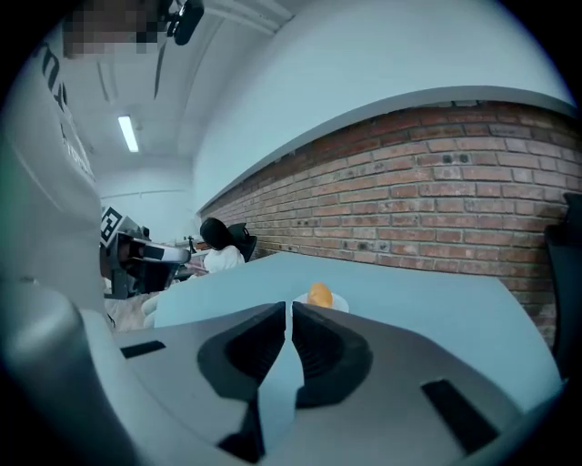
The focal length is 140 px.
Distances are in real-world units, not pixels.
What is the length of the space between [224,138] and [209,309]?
173.8 centimetres

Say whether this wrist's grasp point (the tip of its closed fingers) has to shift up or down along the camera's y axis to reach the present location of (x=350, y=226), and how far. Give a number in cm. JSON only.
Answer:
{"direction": "up", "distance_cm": 10.6}

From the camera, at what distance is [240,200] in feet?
4.845

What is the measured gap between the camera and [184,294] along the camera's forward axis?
1.529 feet

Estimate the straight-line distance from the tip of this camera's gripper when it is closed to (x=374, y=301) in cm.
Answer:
36.4

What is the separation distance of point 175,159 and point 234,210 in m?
3.271

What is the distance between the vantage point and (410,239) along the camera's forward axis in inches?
18.29

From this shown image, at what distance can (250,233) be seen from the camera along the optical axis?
4.630ft

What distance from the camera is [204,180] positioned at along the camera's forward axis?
2137 mm

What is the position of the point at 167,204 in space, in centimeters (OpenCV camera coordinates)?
(-329.6, -87.3, 291.6)

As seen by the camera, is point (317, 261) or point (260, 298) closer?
point (260, 298)

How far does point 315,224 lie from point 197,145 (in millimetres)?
3475

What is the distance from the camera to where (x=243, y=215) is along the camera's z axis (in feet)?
4.811

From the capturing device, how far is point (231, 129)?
115.4 cm

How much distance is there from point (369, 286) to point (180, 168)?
4672 mm

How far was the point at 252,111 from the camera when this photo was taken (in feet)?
2.833

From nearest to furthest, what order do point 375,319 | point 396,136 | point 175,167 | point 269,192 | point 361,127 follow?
point 375,319 < point 396,136 < point 361,127 < point 269,192 < point 175,167

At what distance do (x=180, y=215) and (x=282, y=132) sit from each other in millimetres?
3877

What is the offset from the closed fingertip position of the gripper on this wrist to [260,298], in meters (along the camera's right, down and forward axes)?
(-0.093, 0.155, 0.325)

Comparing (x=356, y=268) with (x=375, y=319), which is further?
(x=356, y=268)

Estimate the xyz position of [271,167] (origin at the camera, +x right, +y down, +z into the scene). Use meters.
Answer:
(-0.151, -0.552, 1.012)

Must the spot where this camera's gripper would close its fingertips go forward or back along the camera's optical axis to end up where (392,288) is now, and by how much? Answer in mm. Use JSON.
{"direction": "forward", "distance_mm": 272}

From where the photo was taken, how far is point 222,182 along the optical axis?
57.82 inches

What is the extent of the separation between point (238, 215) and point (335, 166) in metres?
1.245

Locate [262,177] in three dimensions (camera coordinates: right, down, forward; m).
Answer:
(-0.243, -0.508, 1.119)

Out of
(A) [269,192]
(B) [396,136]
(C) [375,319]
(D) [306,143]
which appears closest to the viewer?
(C) [375,319]

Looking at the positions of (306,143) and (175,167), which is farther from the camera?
(175,167)
